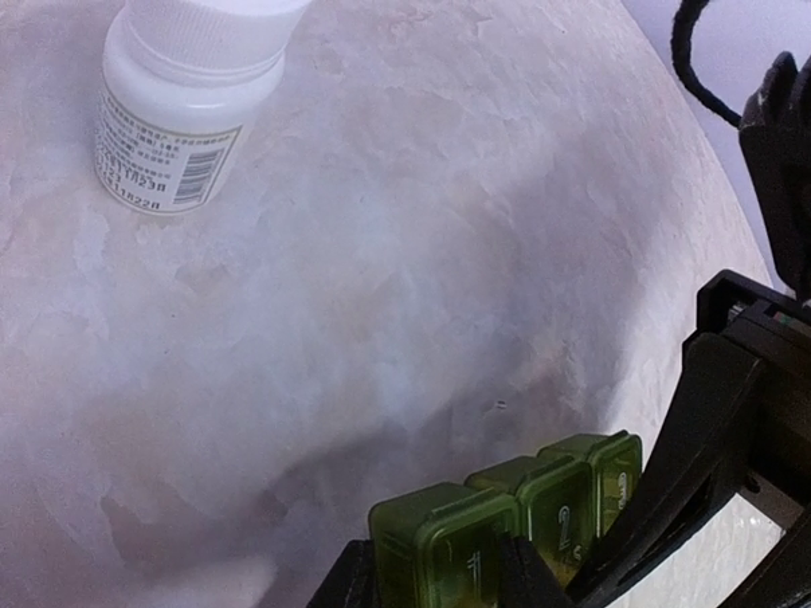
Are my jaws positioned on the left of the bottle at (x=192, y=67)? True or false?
false

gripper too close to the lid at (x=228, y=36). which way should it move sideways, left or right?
right

